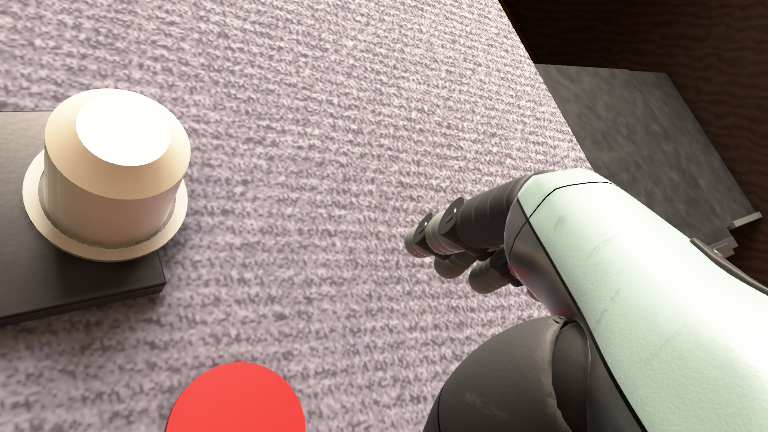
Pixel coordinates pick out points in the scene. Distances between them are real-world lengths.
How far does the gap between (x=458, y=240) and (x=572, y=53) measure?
90.56 inches

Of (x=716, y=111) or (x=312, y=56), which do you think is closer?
(x=312, y=56)

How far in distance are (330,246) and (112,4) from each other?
0.277 m

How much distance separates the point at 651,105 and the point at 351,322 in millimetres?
1672

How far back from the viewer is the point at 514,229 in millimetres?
128

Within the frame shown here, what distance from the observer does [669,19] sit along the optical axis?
1.910 metres

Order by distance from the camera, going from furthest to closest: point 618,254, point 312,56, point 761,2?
1. point 761,2
2. point 312,56
3. point 618,254

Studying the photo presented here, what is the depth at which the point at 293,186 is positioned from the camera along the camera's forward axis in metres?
0.454

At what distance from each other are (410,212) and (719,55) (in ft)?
5.909

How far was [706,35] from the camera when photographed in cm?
182.3

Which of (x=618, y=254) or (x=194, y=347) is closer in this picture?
(x=618, y=254)

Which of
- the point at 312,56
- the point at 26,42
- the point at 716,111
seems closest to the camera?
the point at 26,42

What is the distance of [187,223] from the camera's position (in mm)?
390

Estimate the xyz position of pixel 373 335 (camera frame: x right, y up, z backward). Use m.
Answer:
(-0.009, -0.098, -0.427)

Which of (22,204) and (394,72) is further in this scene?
(394,72)

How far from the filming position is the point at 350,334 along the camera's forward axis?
0.417m

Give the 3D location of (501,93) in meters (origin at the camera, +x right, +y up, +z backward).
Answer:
(0.155, 0.162, -0.690)

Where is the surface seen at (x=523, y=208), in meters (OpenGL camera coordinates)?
(0.035, 0.002, -0.130)

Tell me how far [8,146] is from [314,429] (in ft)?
0.903

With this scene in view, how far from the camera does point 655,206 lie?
1.322 meters

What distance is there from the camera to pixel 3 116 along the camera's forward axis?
0.341 meters

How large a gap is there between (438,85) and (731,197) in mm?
1553

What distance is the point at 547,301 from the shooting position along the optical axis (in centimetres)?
11.0
